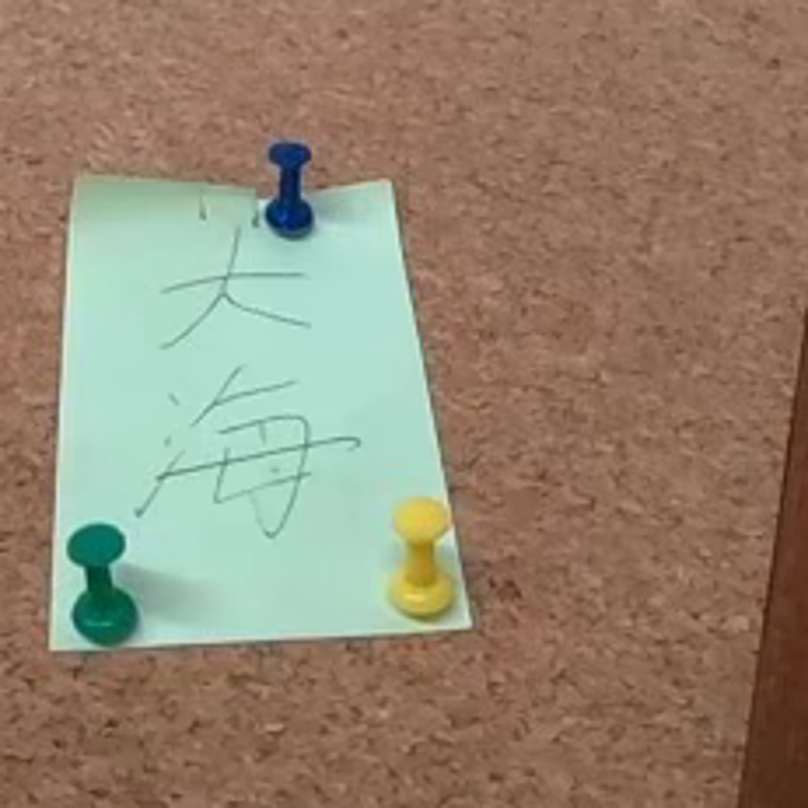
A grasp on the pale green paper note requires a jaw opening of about 5.0 centimetres.
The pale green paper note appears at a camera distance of 18.2 centimetres.
